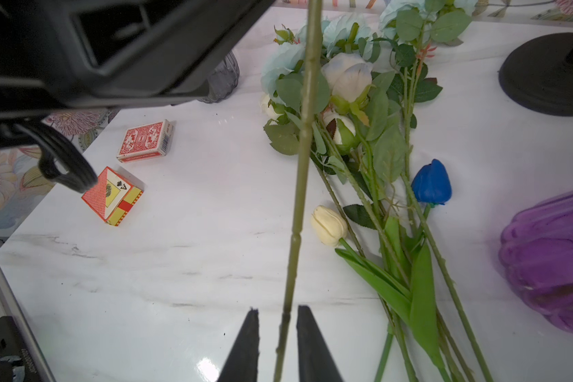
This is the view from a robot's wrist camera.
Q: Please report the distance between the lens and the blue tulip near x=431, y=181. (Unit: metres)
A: 0.231
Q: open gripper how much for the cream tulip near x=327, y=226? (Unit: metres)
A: 0.041
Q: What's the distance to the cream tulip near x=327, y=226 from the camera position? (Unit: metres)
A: 0.243
